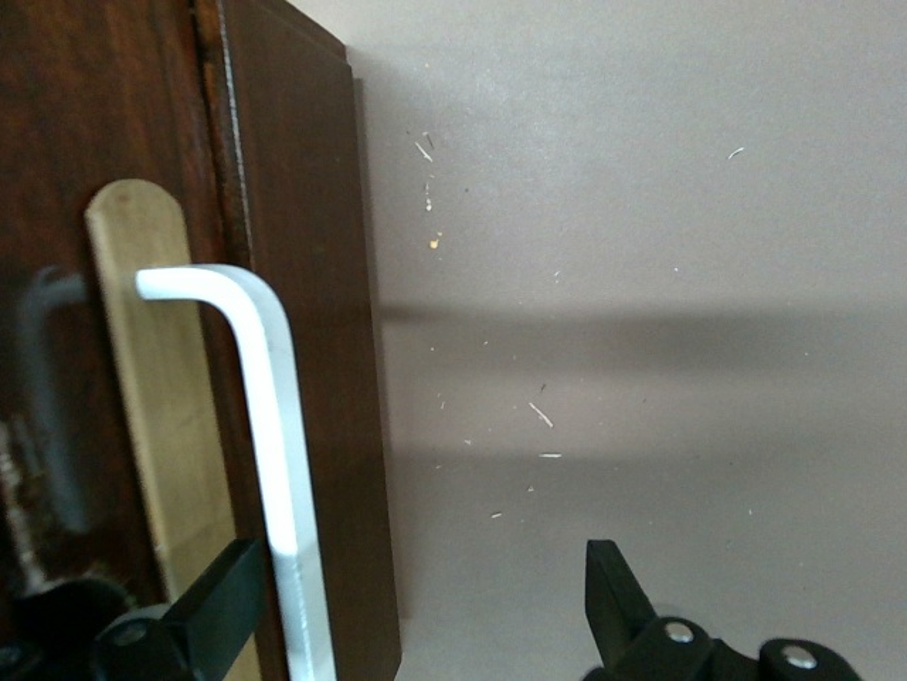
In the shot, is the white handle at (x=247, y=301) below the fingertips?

no

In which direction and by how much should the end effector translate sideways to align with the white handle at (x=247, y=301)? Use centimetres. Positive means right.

-4.0

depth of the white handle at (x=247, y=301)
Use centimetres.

13.1

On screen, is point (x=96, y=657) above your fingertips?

no

